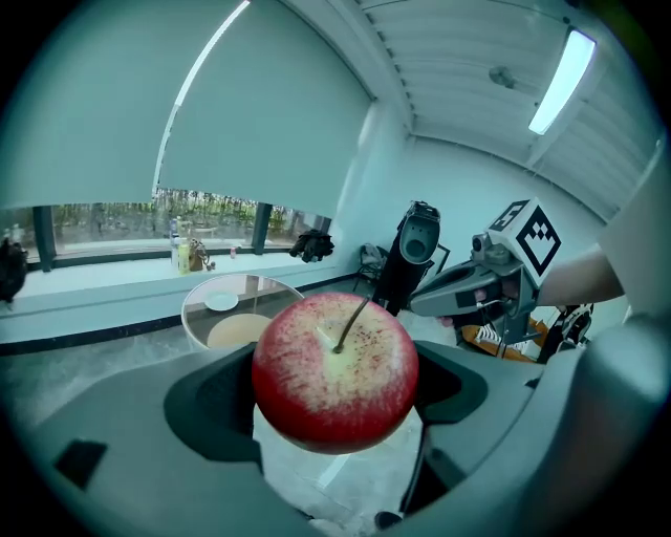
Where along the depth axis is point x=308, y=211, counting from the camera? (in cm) Point x=308, y=211 sits about 174.9 centimeters away.
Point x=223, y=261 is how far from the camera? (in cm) Its depth is about 115.2 centimeters.
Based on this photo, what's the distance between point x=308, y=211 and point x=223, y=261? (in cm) 104.6 centimeters or so.
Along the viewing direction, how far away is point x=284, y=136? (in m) About 1.100 meters.
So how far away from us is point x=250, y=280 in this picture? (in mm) 979 millimeters from the camera.
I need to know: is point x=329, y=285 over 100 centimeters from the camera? Yes
